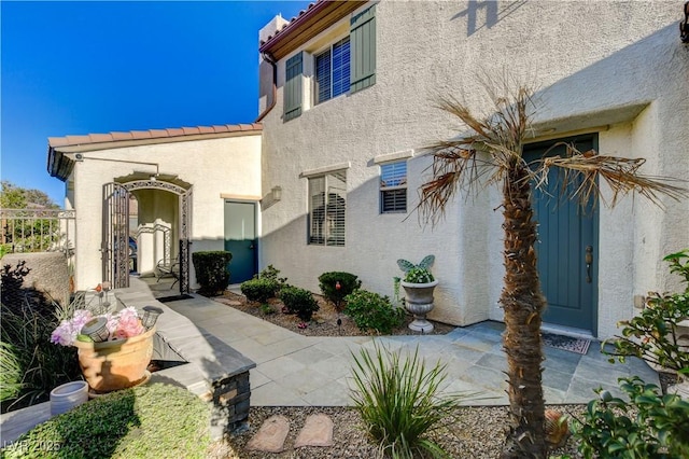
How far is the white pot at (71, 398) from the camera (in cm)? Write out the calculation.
Opposite edges: (49, 403), (88, 390)
Actual size ~ 27.9 cm
Size in the image = sqrt((88 - 49)**2 + (403 - 390)**2) = 41 px
Focal length ~ 300 px
Depth = focal length * actual size / size in the image = 300 * 27.9 / 41 = 204.1 cm
